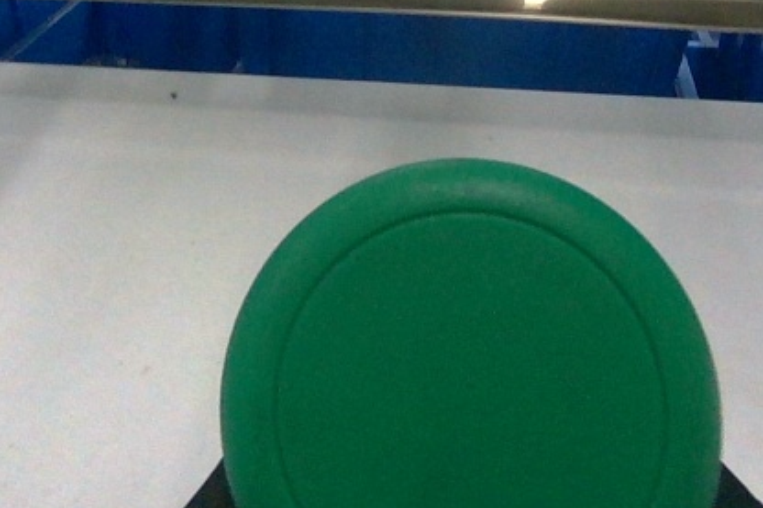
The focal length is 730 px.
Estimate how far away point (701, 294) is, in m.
0.353
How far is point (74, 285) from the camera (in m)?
0.375
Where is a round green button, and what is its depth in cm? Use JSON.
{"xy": [470, 393], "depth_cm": 6.3}
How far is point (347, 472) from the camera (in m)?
0.062
